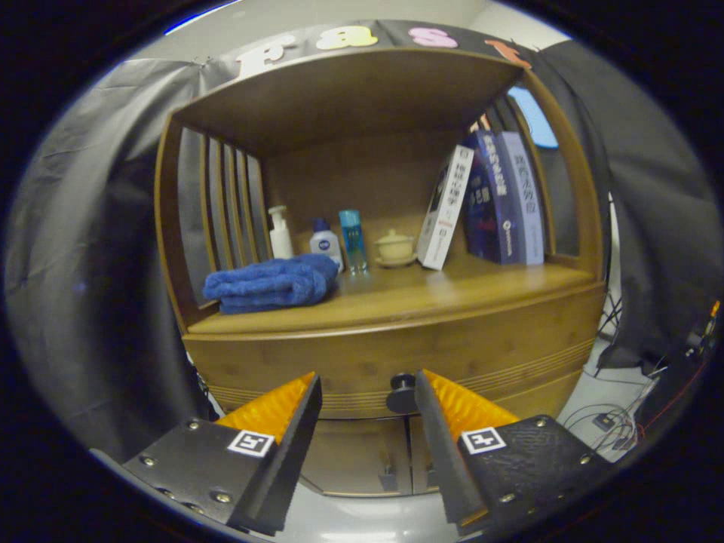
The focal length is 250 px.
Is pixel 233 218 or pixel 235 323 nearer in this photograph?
pixel 235 323

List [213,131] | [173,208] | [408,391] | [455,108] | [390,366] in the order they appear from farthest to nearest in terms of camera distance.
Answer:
1. [455,108]
2. [213,131]
3. [173,208]
4. [390,366]
5. [408,391]

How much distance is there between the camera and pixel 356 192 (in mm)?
560

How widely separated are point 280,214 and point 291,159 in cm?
19.4

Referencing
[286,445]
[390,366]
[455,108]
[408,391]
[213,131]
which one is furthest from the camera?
[455,108]

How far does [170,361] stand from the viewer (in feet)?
1.735

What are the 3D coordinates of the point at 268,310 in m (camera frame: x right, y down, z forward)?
(-0.123, 0.057, 0.305)

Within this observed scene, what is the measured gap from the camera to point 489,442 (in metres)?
0.055

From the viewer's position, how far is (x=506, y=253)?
1.151 feet

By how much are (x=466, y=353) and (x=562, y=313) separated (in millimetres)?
130

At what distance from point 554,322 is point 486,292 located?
9.6 centimetres

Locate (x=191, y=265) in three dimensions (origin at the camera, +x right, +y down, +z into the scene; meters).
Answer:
(-0.499, -0.028, 0.601)

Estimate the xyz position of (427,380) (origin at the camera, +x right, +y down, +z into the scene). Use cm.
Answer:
(3.8, 7.3, 12.7)

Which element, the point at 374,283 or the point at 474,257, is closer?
the point at 374,283

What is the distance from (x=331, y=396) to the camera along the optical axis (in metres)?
0.238

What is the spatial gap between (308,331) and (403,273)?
0.764ft

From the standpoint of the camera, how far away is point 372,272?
1.544ft

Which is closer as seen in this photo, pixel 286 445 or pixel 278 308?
pixel 286 445

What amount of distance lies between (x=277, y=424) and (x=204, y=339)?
0.725ft

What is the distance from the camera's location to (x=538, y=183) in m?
0.294

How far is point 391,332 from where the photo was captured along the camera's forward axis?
221 millimetres

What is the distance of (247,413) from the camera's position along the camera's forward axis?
3.36 inches

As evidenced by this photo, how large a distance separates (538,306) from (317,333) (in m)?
0.230
